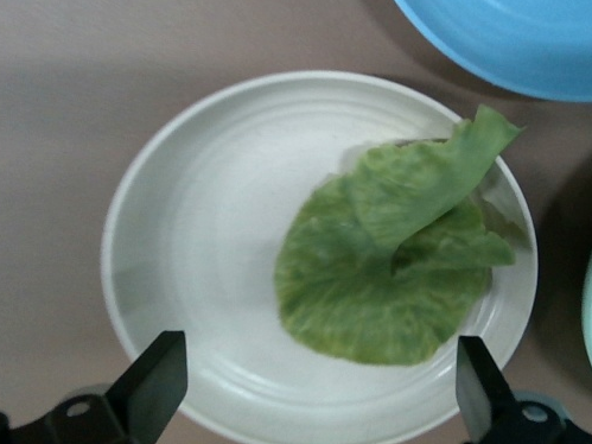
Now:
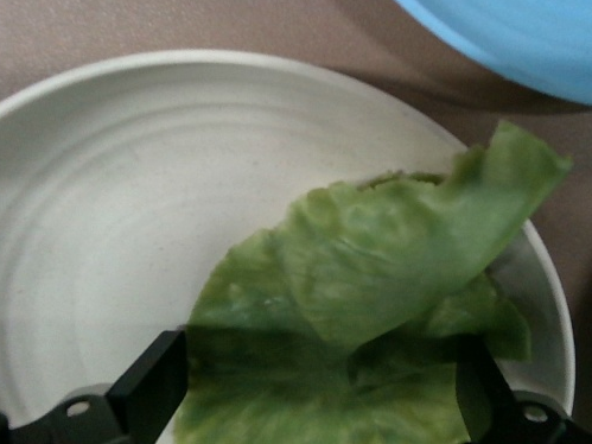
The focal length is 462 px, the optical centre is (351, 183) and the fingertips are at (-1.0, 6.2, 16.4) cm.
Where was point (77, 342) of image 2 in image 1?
[216, 256]
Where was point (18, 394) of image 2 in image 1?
[176, 291]
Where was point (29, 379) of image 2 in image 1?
[183, 281]
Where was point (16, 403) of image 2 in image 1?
[175, 297]
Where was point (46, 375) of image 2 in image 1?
[195, 278]
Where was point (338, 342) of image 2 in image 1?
[386, 242]
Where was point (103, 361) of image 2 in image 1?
[232, 268]
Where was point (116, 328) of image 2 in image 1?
[241, 246]
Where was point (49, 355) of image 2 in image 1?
[197, 265]
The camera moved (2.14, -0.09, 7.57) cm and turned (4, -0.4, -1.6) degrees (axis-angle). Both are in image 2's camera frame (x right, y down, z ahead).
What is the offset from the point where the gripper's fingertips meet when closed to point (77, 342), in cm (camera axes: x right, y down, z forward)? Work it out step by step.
In image 1: (216, 256)
Lens distortion: small
Without the rotation = (216, 256) rotated by (-4, 0.4, 1.6) degrees = (215, 285)
Parallax in x = 215 - 77 = 138 px
Pixels from centre = 215 - 351 = -136 px
Depth = (focal length * move right - pixels from centre * move ahead) / parallax = (462 * 2.14 - (-136) * 7.57) / 138 = (988.68 - (-1029.52)) / 138 = 2018.2 / 138 = 14.6 cm
Right of the camera ≈ -8.8 cm
Down from the camera ≈ 5.1 cm
From the fingertips = (right, down, depth) - fingertips = (-8.8, 5.1, 14.6) - (-1.0, 6.2, 16.4) = (-7.8, -1.1, -1.8) cm
Between the fingers? no
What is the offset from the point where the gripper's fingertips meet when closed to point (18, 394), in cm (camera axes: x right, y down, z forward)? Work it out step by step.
In image 1: (176, 291)
Lens distortion: small
Without the rotation = (176, 291) rotated by (-4, 0.4, 1.6) degrees = (173, 320)
Parallax in x = 173 - 18 = 155 px
Pixels from centre = 173 - 351 = -178 px
Depth = (focal length * move right - pixels from centre * move ahead) / parallax = (462 * 2.14 - (-178) * 7.57) / 155 = (988.68 - (-1347.46)) / 155 = 2336.14 / 155 = 15.1 cm
Right of the camera ≈ -11.0 cm
Down from the camera ≈ 7.0 cm
From the fingertips = (right, down, depth) - fingertips = (-11.0, 7.0, 15.1) - (-1.0, 6.2, 16.4) = (-10.0, 0.8, -1.3) cm
Between the fingers? no
